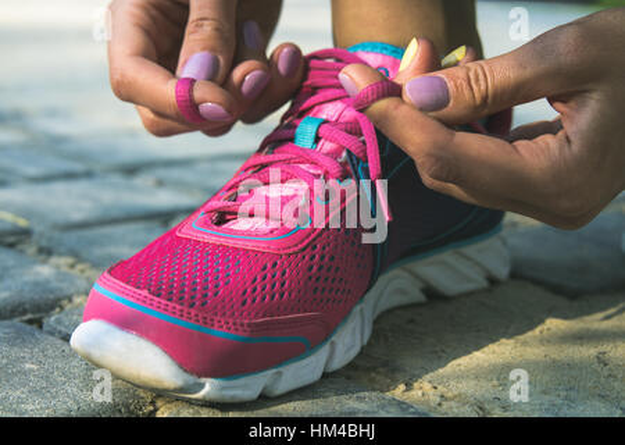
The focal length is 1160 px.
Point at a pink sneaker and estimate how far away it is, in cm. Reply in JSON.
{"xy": [288, 269], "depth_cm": 53.5}
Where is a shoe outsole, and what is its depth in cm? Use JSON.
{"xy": [321, 356], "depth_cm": 54.2}
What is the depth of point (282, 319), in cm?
52.7
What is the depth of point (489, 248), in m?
0.68
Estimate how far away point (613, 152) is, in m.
0.51
